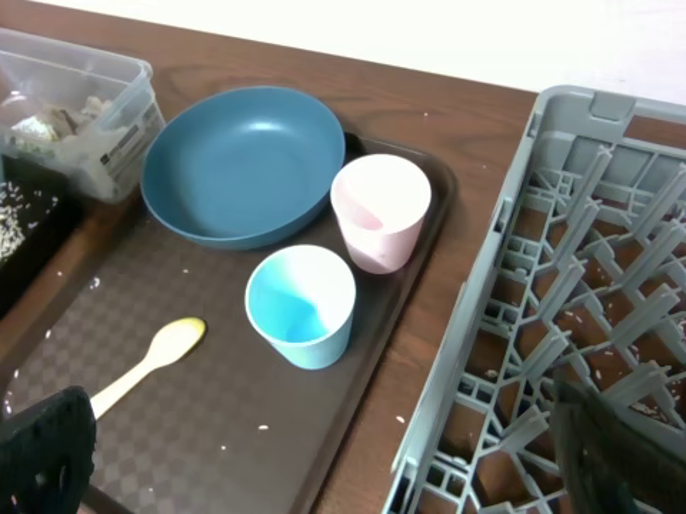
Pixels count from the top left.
The gripper must shift which way to line up with the brown tray near <229, 390>, left or right?
[A] right
[B] left
Answer:
B
In order to align with the cup near <382, 187>, should the arm translate left or right?
[A] right
[B] left
Answer:
A
Is the gripper going to be short of the brown tray near <229, 390> even after moving 10 cm in the direction it points?
[A] No
[B] Yes
Answer:
B
